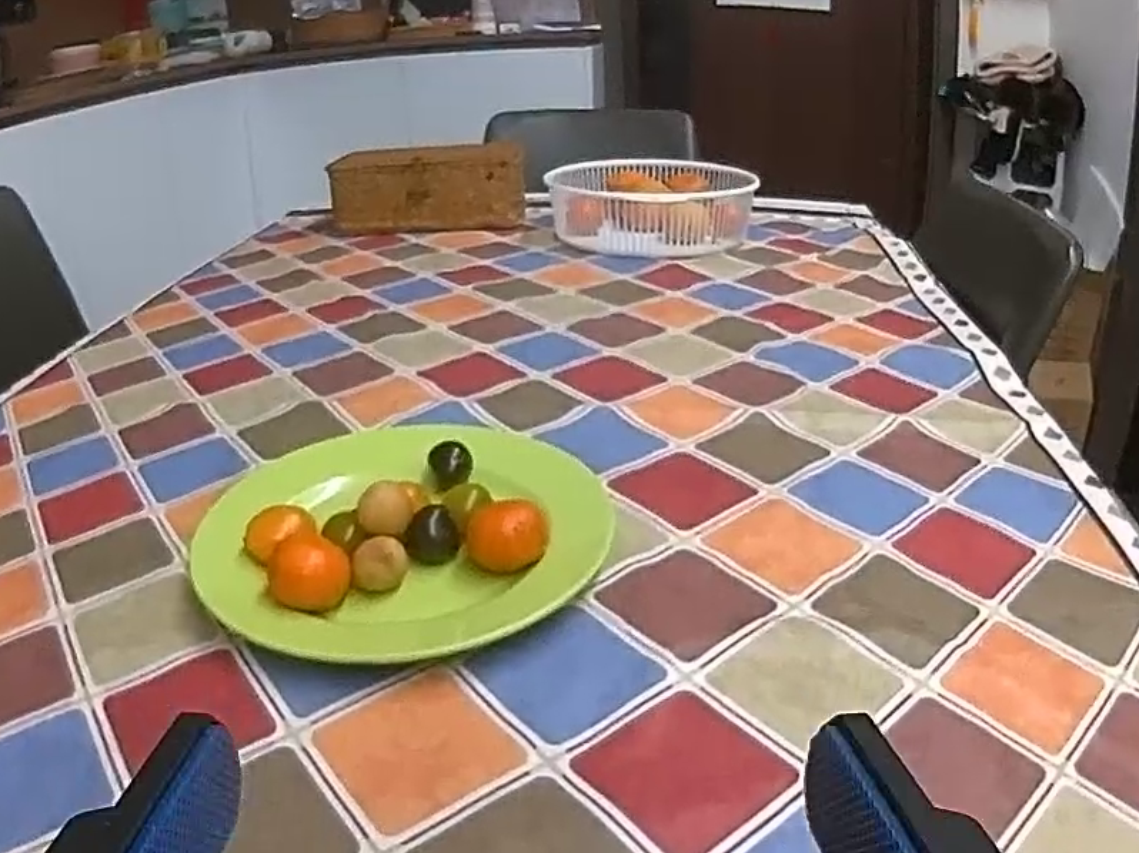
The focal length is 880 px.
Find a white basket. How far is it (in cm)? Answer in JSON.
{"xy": [650, 231], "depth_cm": 94.3}
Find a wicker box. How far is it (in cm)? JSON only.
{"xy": [426, 184], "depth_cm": 109.1}
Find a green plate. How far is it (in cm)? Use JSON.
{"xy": [511, 612], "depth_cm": 38.7}
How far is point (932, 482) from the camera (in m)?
0.502
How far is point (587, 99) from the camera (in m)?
1.966
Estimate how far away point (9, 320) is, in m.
1.149
